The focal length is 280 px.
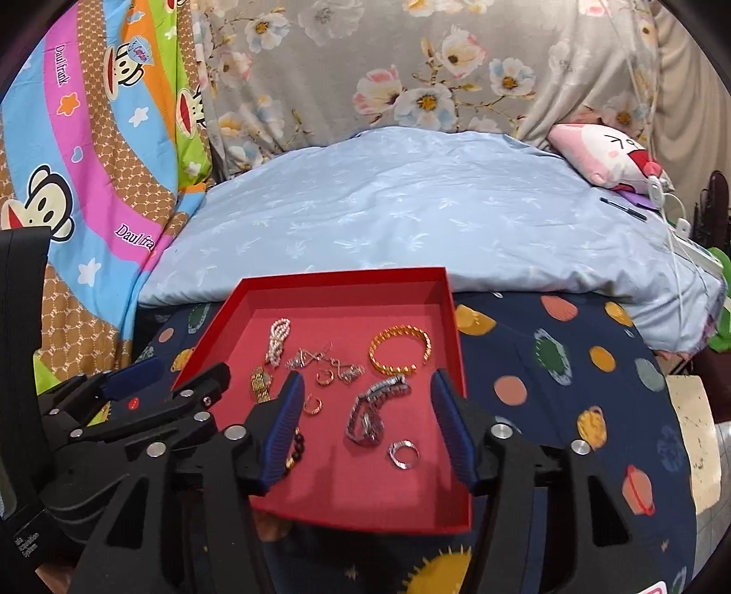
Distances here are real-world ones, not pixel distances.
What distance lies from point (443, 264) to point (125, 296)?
50.4 cm

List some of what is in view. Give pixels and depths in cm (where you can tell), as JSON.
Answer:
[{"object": "silver ring", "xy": [405, 453]}, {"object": "silver watch", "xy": [373, 411], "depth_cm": 20.8}]

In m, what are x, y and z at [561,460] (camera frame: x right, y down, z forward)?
(0.058, 0.045, 0.060)

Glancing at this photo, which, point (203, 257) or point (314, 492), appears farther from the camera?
point (203, 257)

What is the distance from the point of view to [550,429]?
17.8 centimetres

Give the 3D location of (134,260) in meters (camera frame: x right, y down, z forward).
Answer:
(-0.444, -0.090, 0.399)

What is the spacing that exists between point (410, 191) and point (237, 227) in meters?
0.339

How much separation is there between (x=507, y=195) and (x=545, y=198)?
3.50 inches

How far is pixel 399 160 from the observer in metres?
0.698

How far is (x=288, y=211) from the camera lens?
1.647 ft

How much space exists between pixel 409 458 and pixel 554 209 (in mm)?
488

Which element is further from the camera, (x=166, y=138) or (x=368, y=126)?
(x=368, y=126)

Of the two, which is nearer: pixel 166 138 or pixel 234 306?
pixel 234 306

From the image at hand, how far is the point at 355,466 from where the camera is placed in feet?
0.614

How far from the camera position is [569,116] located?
2.023ft

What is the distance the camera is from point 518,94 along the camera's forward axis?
65.4 centimetres

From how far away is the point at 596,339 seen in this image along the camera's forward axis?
0.232 meters

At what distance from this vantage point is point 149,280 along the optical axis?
0.394m
